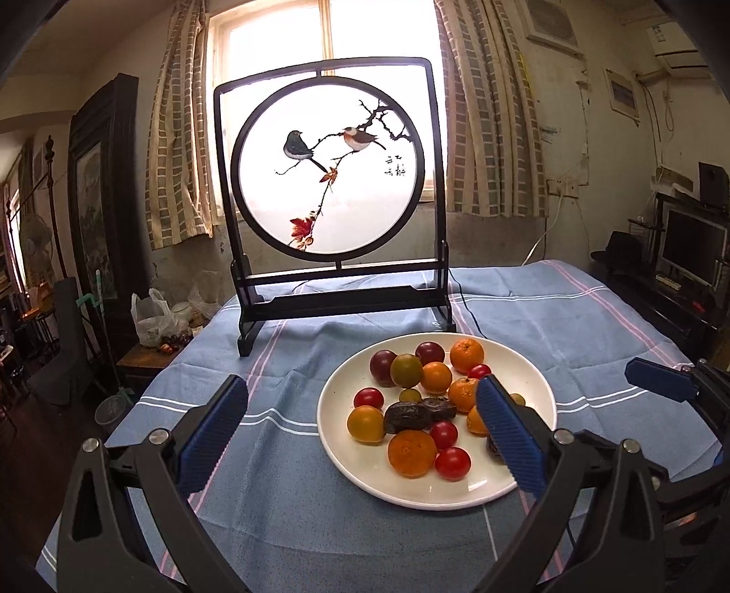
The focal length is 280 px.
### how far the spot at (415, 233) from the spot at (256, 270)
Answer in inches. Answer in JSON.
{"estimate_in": 28.6}

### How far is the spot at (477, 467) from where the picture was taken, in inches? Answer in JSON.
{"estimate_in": 8.3}

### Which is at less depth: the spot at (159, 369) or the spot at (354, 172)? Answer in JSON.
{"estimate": "spot at (354, 172)"}

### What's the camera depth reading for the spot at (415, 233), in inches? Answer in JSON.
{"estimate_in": 44.2}

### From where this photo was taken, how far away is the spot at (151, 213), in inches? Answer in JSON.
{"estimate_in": 33.5}

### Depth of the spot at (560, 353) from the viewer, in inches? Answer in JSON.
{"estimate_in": 13.6}

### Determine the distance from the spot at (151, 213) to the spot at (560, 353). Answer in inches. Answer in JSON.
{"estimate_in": 52.0}

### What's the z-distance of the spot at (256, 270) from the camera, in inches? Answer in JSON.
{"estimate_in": 48.2}

